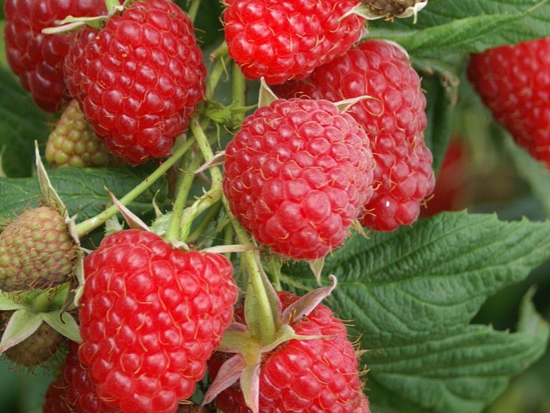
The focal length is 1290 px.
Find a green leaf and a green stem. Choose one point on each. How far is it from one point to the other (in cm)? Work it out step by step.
Green leaf: at (440, 308), depth ~ 19.1 cm
Green stem: at (242, 239), depth ~ 16.3 cm
Offset in the image plane ~ 3.1 cm
Depth offset = 19.1 - 16.3 = 2.8 cm
Distance = sqrt(offset in the image plane**2 + depth offset**2) = sqrt(3.1**2 + 2.8**2) = 4.2 cm
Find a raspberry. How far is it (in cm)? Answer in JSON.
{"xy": [382, 125], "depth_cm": 17.3}
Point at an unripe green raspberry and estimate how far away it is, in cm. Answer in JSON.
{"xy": [30, 253], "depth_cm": 15.4}
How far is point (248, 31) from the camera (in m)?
0.165
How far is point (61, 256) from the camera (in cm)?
15.7
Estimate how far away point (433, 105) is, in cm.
21.3
